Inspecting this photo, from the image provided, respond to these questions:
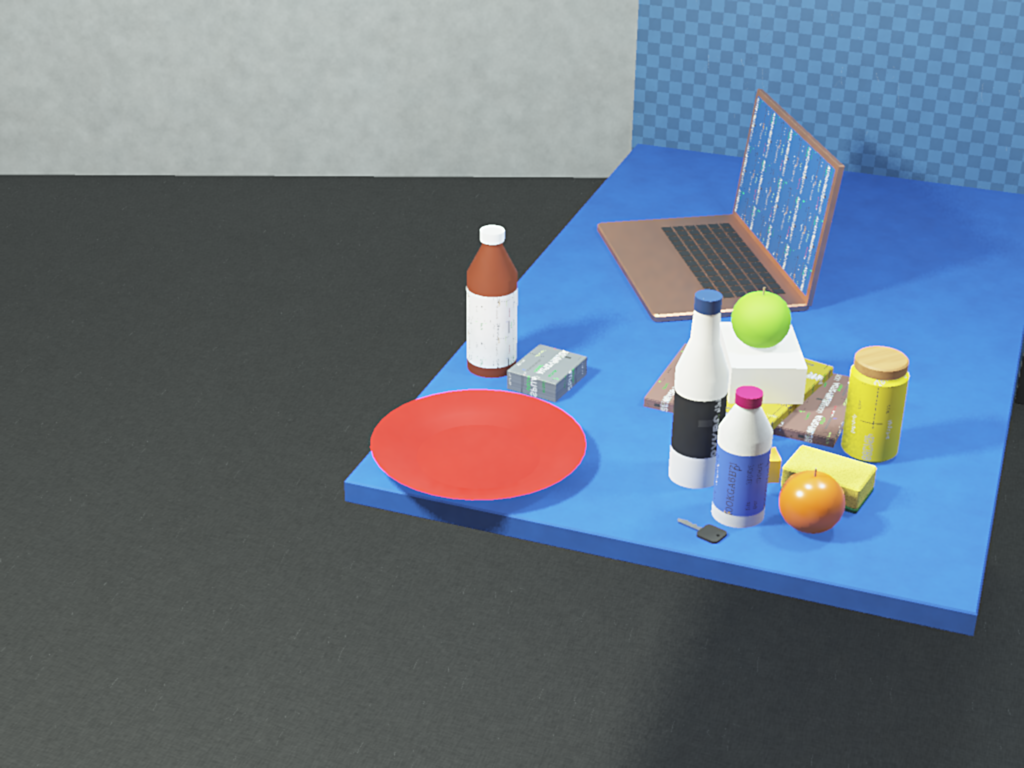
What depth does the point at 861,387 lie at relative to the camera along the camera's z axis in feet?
5.866

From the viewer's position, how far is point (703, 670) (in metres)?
2.668

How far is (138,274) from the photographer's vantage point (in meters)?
4.075

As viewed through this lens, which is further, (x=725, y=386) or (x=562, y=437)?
(x=562, y=437)

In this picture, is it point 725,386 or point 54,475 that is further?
point 54,475

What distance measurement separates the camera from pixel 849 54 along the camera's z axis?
2.592m

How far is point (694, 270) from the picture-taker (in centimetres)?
227.9

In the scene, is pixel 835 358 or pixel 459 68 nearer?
pixel 835 358

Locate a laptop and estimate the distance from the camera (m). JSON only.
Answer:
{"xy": [746, 238], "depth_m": 2.389}

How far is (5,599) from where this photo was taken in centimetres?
282.5

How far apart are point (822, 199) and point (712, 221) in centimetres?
32.8

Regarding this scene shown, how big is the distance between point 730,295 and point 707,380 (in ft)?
1.697

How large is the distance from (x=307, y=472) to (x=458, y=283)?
98.2 cm

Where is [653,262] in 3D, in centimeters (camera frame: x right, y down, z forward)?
(21.1, -18.1, 230.6)

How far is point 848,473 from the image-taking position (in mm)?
1747

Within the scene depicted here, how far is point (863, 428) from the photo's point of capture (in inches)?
71.14

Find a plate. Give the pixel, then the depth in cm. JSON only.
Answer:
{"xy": [478, 444], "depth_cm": 185.2}

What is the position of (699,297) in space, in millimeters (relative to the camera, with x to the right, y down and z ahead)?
(205, -94, 1689)

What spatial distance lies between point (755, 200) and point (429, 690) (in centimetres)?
97.9
